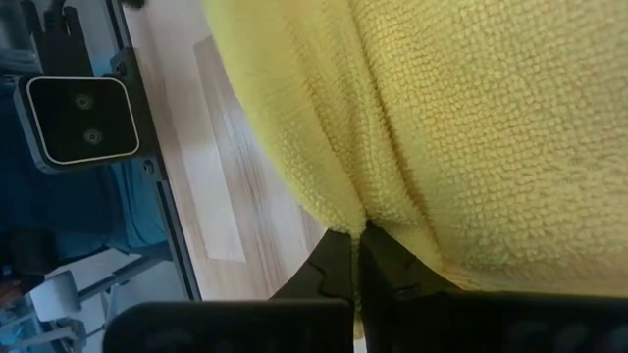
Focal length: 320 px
Give me the depth of the yellow towel @ (x=343, y=210).
[A] 5 cm
[B] 20 cm
[C] 10 cm
[D] 42 cm
=> [C] 10 cm
Estimate the true distance between the cloth @ (x=355, y=246) and the surface at (x=77, y=111).
[A] 8 cm
[B] 30 cm
[C] 16 cm
[D] 4 cm
=> [C] 16 cm
Say how much deeper the surface at (x=77, y=111) sits than the cloth @ (x=355, y=246).
[A] 3 cm
[B] 11 cm
[C] 7 cm
[D] 5 cm
=> [C] 7 cm
How far is the surface at (x=500, y=260) from me, looking through this camera?
[A] 64 cm
[B] 8 cm
[C] 32 cm
[D] 16 cm
=> [B] 8 cm
From where this photo was taken, how far away is the surface at (x=547, y=14)?
[A] 14 cm
[B] 7 cm
[C] 29 cm
[D] 59 cm
=> [B] 7 cm
Of the surface at (x=291, y=69) and the surface at (x=284, y=254), which sits deeper in the scene?
[A] the surface at (x=284, y=254)
[B] the surface at (x=291, y=69)
=> [A] the surface at (x=284, y=254)
Tell me how far into the scene the surface at (x=514, y=250) sits, measured from the camera.
[A] 8 cm
[B] 13 cm
=> [A] 8 cm
